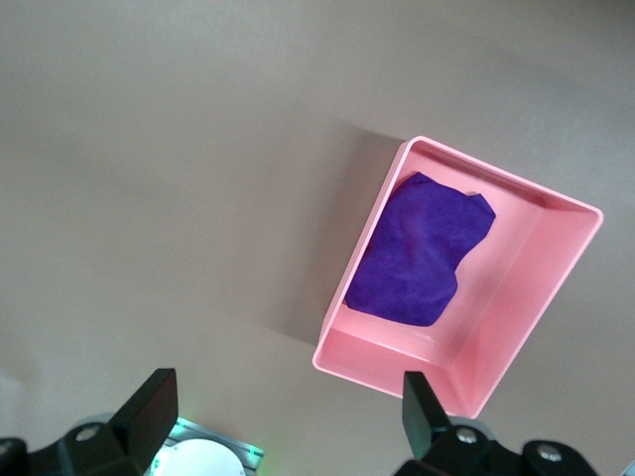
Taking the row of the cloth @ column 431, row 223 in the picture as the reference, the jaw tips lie below it.
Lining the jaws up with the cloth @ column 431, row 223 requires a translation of 164 mm right and 40 mm up.
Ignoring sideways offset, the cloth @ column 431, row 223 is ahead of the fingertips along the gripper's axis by 359 mm.
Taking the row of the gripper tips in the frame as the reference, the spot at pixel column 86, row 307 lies above it.
